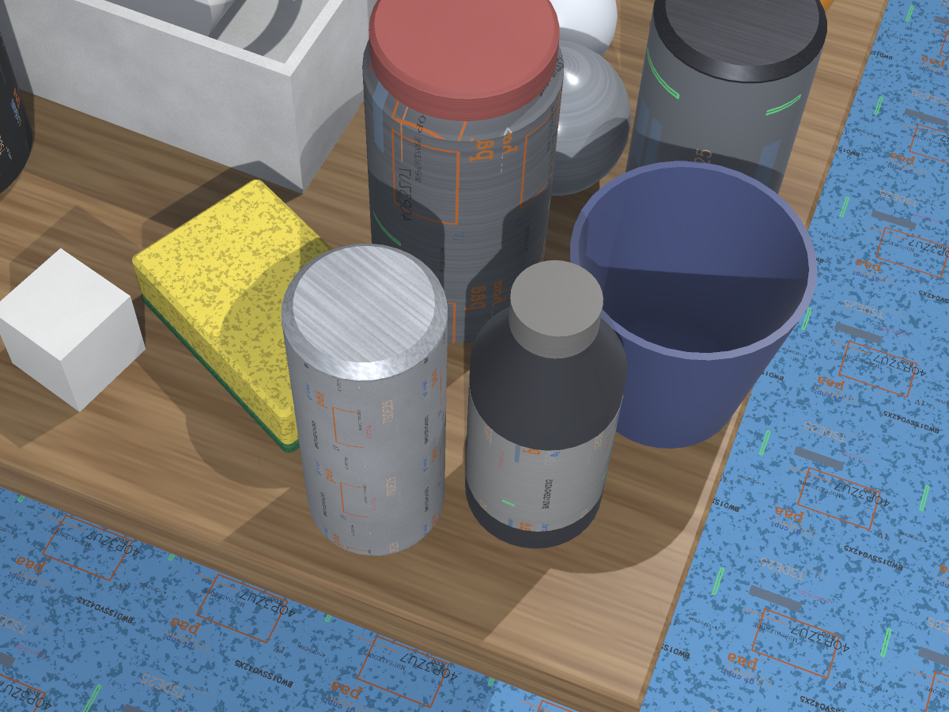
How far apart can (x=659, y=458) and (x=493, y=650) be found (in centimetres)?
10.5

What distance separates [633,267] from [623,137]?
0.067 meters

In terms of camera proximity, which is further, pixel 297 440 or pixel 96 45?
pixel 96 45

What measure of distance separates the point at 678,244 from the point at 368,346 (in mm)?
180

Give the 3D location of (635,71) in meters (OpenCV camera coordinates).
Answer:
(0.076, -0.135, 0.721)

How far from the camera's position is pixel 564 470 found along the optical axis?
21.01 inches

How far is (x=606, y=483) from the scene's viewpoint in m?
0.601

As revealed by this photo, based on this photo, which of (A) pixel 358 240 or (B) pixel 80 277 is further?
(A) pixel 358 240

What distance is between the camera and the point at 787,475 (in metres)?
1.594

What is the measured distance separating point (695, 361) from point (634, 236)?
0.278 feet

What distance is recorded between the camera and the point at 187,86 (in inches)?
25.52

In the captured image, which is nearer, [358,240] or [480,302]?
[480,302]

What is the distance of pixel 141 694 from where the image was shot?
4.751 ft

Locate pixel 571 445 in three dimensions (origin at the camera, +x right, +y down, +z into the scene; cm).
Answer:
(3.3, 3.1, 52.0)

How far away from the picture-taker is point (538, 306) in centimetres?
48.9

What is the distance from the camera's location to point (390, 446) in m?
0.509

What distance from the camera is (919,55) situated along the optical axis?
1.926 meters
